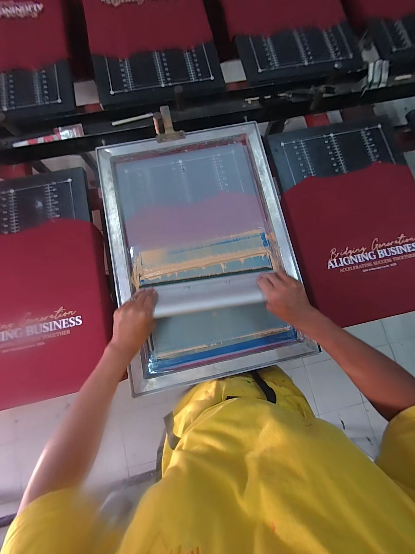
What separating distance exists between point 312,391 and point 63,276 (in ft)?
4.67

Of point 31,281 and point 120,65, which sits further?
point 120,65

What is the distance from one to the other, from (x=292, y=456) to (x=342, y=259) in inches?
19.33

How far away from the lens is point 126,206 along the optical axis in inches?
21.85

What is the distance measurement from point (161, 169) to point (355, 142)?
59.3 cm

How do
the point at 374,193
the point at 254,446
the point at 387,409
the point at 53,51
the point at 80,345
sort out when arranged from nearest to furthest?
the point at 254,446
the point at 387,409
the point at 80,345
the point at 374,193
the point at 53,51

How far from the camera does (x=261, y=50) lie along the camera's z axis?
2.089 feet

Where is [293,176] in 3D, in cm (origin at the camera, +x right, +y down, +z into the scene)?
(25.2, -29.3, 57.9)

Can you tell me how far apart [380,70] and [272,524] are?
3.406 ft

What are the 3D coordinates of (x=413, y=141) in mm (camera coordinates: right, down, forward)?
(658, -432, 633)

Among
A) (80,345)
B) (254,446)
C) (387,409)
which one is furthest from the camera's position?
(80,345)

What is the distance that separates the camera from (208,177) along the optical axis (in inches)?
22.33

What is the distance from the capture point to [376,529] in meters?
0.16

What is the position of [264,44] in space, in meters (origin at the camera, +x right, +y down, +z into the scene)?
(0.185, -0.750, 0.640)

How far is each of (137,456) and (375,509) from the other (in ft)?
4.77

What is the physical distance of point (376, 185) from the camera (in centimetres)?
56.8

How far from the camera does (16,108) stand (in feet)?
1.95

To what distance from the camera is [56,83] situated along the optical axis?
604 mm

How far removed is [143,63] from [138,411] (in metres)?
1.65

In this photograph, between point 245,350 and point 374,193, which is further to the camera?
point 374,193

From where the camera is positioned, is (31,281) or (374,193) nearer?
(31,281)

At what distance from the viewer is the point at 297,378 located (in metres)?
1.24

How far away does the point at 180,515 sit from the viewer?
0.638 feet
